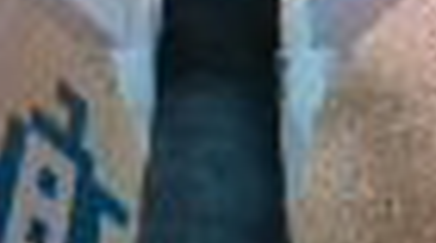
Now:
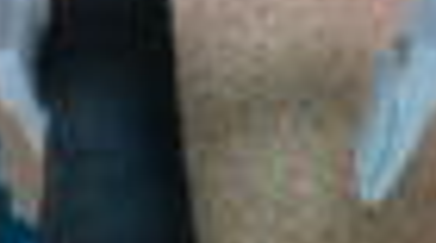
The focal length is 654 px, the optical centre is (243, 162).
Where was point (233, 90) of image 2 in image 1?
out of view
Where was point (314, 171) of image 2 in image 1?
out of view
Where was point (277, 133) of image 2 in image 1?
out of view
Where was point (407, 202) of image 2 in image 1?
out of view
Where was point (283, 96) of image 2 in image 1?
out of view
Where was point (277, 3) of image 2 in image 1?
out of view
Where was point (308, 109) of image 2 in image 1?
out of view
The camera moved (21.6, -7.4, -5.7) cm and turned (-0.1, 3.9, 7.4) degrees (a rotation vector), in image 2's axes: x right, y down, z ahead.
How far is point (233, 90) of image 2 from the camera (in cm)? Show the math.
Match in image 1: out of view, so can't triangulate
Depth by eye ≈ 33.1 cm
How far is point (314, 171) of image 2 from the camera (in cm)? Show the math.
Match in image 1: out of view, so can't triangulate
Depth by eye ≈ 29.5 cm
